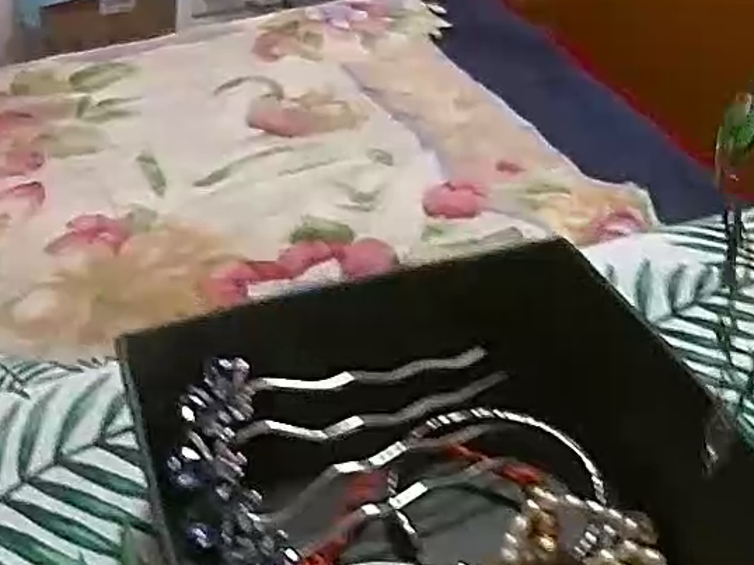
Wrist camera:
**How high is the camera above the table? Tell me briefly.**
The camera is at 7.4 inches.

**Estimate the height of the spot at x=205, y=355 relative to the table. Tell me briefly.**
Its height is 1.9 inches.

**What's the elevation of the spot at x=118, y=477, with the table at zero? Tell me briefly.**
It's 0.0 inches up.

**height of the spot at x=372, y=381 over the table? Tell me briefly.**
It's 1.1 inches up.

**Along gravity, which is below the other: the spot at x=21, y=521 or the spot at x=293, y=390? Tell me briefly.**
It's the spot at x=21, y=521.

